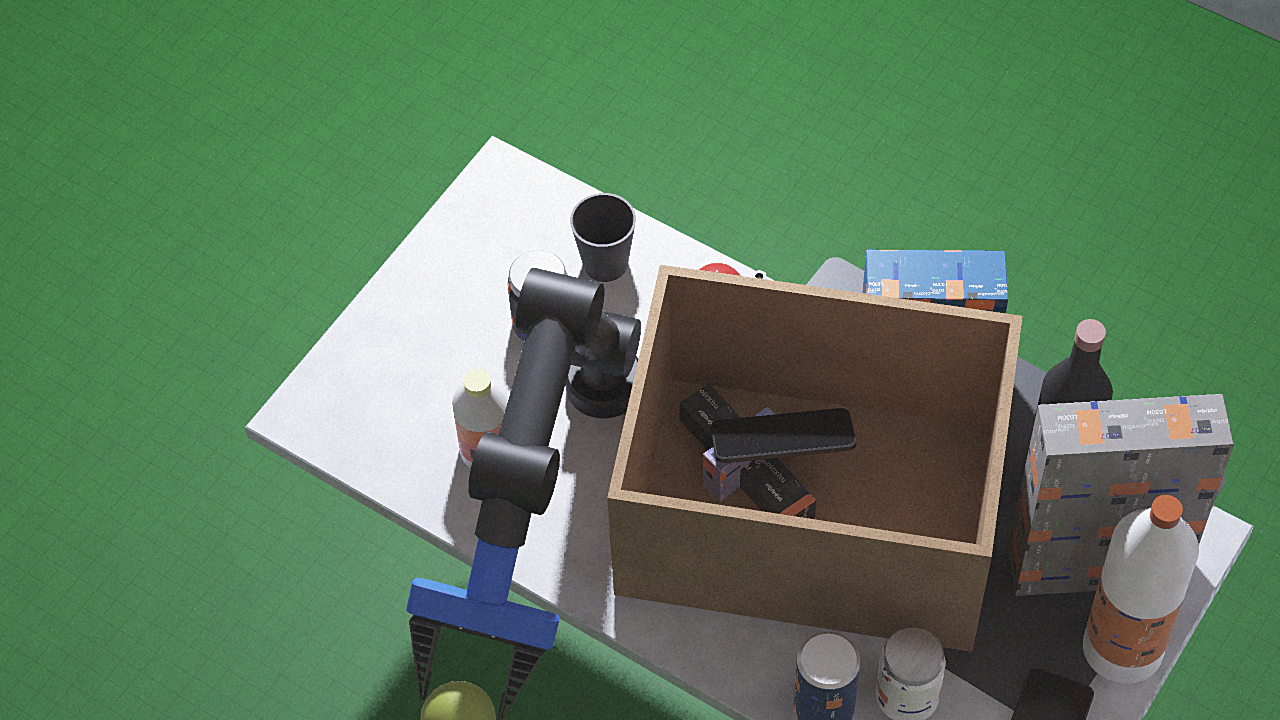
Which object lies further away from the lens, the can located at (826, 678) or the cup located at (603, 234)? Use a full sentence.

Measured from the camera, the farther of the can located at (826, 678) and the cup located at (603, 234) is the cup.

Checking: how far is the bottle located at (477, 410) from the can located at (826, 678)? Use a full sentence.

The distance from the bottle located at (477, 410) to the can located at (826, 678) is 0.50 m.

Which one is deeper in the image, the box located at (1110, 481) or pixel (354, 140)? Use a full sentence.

Of the two, pixel (354, 140) and the box located at (1110, 481), the farther is pixel (354, 140).

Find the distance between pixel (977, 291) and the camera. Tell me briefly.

The depth of pixel (977, 291) is 2.74 m.

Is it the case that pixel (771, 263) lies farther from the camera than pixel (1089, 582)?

yes

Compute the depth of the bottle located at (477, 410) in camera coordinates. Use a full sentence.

From the viewpoint of this photo, the bottle located at (477, 410) is 2.77 m away.

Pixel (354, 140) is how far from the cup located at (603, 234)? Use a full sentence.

Going straight from the cup located at (603, 234) to pixel (354, 140) covers 1.10 m.

